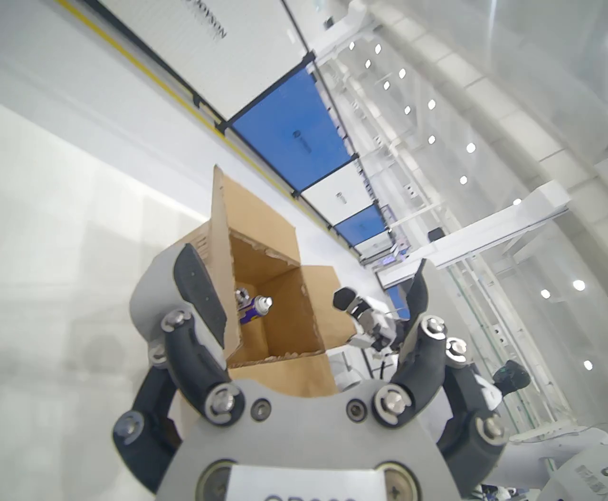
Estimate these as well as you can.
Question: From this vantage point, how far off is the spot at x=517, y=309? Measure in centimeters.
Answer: roughly 551.4 cm

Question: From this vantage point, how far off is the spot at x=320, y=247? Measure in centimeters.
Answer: roughly 363.2 cm

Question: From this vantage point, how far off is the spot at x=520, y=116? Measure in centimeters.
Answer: roughly 408.5 cm

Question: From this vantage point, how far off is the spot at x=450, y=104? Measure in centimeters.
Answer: roughly 517.9 cm

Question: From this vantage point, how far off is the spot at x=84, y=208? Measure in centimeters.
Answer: roughly 35.6 cm

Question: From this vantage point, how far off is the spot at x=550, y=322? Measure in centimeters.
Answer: roughly 500.0 cm

